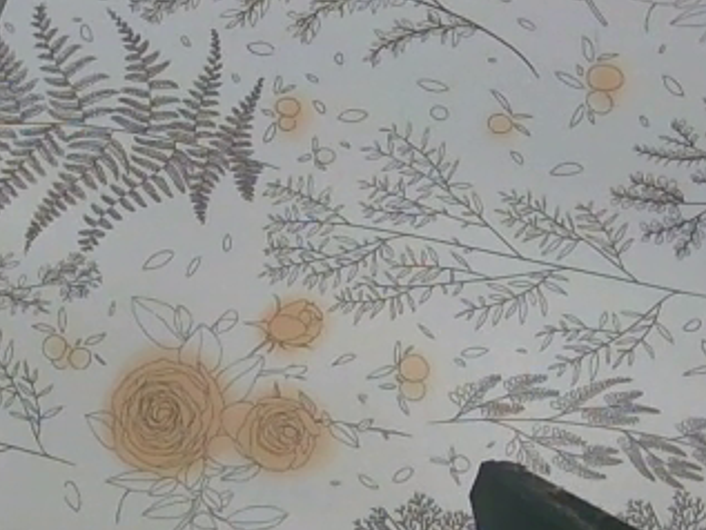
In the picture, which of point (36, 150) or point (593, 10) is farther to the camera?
point (593, 10)

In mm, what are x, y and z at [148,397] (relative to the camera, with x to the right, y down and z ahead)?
(-73, 47, 305)

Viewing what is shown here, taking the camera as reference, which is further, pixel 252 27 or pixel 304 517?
pixel 252 27

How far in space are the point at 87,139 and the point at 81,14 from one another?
54 millimetres

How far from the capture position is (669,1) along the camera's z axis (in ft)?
1.18

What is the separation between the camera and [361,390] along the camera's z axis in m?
0.31

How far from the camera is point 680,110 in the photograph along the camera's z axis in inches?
13.62

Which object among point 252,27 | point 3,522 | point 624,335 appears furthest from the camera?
point 252,27

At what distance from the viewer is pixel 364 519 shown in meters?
0.29

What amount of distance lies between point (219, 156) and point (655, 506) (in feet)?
0.65

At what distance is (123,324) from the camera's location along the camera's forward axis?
0.31 m

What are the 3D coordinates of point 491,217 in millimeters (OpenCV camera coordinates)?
(49, -16, 331)

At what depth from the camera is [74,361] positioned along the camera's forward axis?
12.10 inches

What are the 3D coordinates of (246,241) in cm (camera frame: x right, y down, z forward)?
(-4.0, -0.8, 32.4)

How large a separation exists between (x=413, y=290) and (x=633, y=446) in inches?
3.61

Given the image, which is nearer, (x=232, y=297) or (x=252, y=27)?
(x=232, y=297)

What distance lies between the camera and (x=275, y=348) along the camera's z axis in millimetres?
312

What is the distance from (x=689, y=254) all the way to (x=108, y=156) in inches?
8.45

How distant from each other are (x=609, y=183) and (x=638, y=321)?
52 millimetres

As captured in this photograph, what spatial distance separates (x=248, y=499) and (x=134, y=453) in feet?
0.14

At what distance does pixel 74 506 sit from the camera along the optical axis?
292mm

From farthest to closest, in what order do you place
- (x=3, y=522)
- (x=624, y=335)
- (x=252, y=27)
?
(x=252, y=27) → (x=624, y=335) → (x=3, y=522)

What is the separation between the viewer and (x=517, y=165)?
13.26 inches
